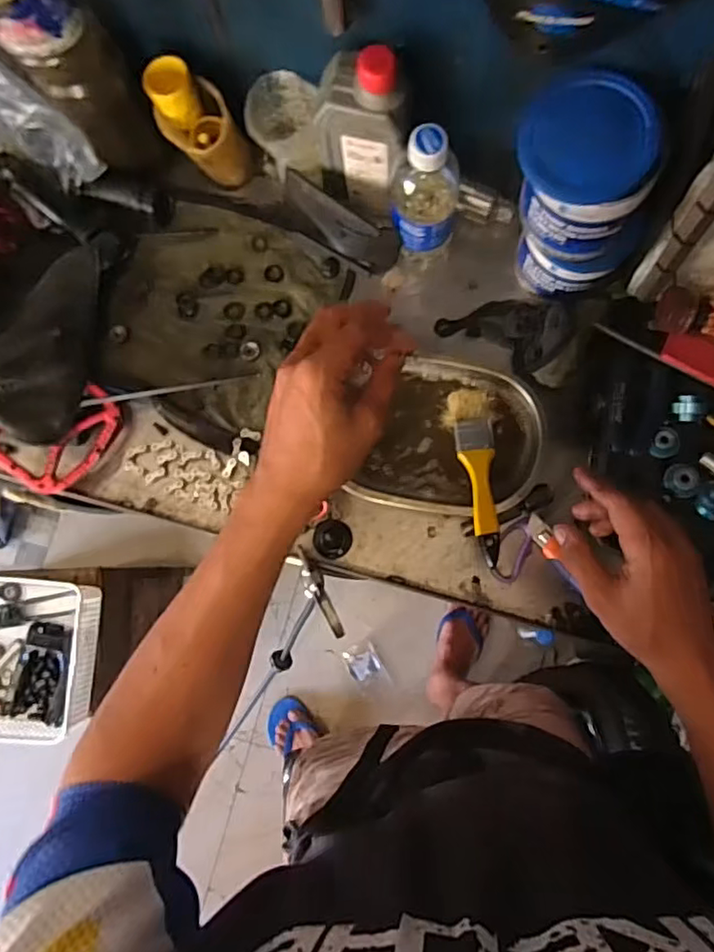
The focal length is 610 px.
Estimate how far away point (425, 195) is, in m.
0.54
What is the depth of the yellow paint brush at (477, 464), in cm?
58.8
